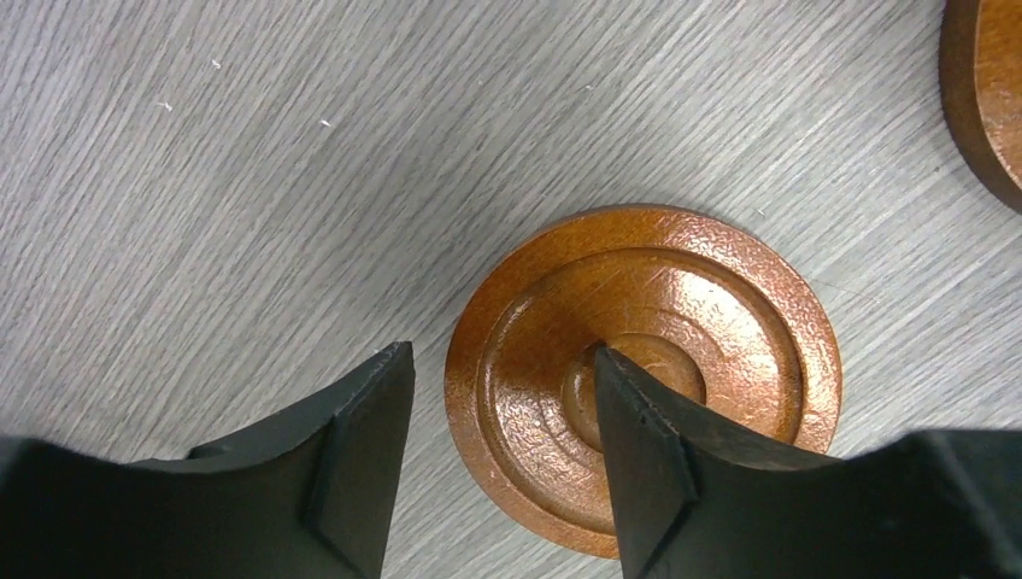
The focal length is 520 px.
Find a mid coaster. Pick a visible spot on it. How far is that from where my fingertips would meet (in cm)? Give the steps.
Where the fingertips would meet: pixel (502, 355), depth ~ 14.9 cm
Mid coaster: pixel (640, 278), depth ~ 13.8 cm
Ahead = object depth - fingertip depth = 13.8 - 14.9 = -1.1 cm
Right of the fingertips ~ 3.7 cm
Down from the fingertips ~ -2.2 cm
Straight-line distance = sqrt(ahead**2 + right**2 + down**2) = sqrt((-1.1)**2 + 3.7**2 + (-2.2)**2) = 4.4 cm
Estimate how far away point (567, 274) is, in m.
0.140
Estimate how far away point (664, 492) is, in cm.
8.3
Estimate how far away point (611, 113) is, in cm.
13.5
